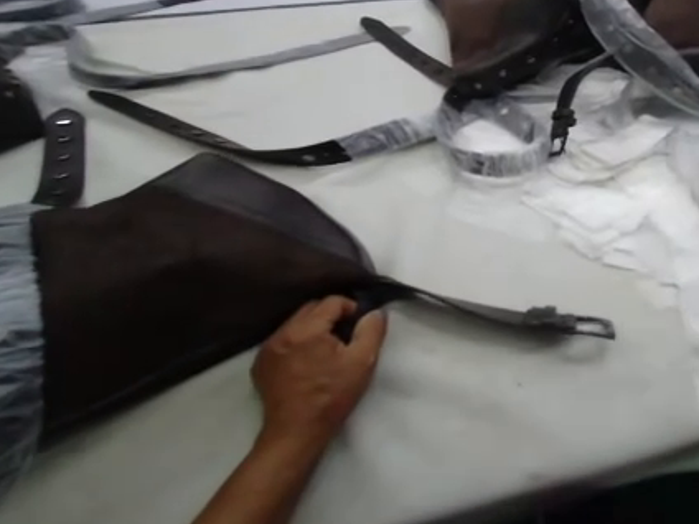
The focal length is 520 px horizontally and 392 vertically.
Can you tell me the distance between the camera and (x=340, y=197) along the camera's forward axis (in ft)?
1.803

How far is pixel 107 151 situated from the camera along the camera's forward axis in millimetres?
685

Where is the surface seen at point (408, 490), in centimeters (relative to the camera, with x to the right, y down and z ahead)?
(4.4, 18.5, 38.8)

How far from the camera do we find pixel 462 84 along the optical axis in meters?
0.579

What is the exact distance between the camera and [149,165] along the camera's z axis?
649 mm

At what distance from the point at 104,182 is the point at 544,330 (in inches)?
19.62

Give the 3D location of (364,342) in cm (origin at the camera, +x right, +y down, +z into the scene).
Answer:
(1.5, 7.3, 42.0)

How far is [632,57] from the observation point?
0.450m

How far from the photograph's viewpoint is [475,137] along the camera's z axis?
57.9 cm

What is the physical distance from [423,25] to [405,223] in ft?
1.691

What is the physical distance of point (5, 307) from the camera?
1.306 feet

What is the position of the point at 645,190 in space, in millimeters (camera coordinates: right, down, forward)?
(293, -85, 469)

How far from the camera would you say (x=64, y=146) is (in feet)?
2.351

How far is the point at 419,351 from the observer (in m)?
0.432
